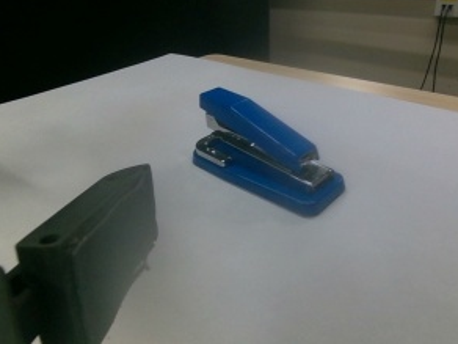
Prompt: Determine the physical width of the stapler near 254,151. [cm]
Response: 5.6

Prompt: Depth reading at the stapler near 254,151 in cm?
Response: 26.8

